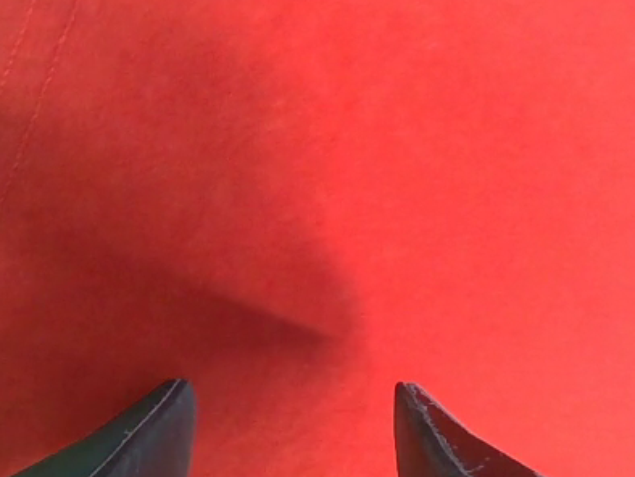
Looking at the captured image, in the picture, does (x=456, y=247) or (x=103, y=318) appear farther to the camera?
(x=456, y=247)

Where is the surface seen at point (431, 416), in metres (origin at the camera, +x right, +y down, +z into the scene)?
(0.021, 0.033, 0.114)

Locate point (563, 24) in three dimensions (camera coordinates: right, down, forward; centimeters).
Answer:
(6.3, -5.4, 16.4)

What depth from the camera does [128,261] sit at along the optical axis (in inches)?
5.31

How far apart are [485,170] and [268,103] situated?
6.4cm

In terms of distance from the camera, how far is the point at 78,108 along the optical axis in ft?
0.400

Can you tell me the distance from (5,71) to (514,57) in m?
0.116

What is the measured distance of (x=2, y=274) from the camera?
125 mm

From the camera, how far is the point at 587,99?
17.5cm

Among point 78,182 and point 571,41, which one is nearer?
point 78,182

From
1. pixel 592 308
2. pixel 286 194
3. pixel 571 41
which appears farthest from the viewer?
pixel 592 308

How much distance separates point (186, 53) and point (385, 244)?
0.220 ft

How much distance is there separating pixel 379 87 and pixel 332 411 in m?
0.087

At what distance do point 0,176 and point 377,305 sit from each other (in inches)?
3.70

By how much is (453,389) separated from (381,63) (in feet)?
0.326

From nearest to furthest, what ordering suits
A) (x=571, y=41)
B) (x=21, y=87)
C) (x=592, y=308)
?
(x=21, y=87)
(x=571, y=41)
(x=592, y=308)

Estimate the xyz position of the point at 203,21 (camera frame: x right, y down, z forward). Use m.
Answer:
(-0.022, -0.042, 0.127)

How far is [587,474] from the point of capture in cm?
23.6

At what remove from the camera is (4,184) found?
0.120 m

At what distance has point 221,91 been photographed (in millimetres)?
132

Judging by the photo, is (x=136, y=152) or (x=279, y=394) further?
(x=279, y=394)

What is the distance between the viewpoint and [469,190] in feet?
0.550

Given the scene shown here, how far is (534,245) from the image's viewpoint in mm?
184
